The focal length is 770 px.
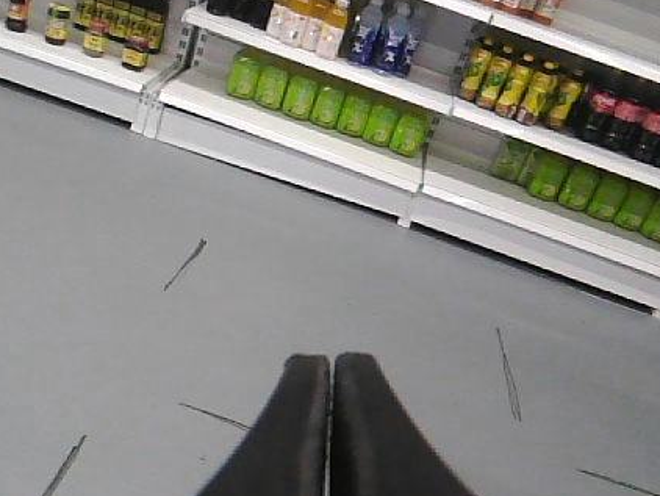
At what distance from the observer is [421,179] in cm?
258.7

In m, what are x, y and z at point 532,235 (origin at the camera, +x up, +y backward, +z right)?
(0.042, -2.574, 0.672)

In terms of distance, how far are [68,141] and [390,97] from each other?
42.32 inches

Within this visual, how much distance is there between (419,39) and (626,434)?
1404 millimetres

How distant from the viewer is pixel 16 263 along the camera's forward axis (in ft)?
5.76

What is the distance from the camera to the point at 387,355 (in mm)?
1900

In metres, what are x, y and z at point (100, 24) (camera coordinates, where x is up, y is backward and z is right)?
(0.771, -2.649, -0.788)

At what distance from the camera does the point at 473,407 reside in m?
1.83

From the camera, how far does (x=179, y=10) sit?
281.4 cm

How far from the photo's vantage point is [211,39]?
284.7cm

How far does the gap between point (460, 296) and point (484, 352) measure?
0.905 feet

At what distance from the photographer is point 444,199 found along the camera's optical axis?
100.03 inches

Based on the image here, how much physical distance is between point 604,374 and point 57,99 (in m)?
1.93

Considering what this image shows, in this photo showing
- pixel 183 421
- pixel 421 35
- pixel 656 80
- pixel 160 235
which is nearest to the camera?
pixel 183 421

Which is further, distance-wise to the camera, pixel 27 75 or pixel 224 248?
pixel 27 75

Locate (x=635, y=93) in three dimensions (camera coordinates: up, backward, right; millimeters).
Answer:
(529, -2626, 1040)

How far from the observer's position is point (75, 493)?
127.4cm

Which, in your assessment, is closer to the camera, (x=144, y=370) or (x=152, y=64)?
(x=144, y=370)

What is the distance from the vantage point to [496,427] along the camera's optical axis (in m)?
1.79

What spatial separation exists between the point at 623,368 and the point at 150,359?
1364 millimetres

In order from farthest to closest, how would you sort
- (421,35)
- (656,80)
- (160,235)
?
(421,35), (656,80), (160,235)

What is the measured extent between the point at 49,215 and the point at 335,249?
0.80 m

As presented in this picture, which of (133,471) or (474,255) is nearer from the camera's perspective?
(133,471)
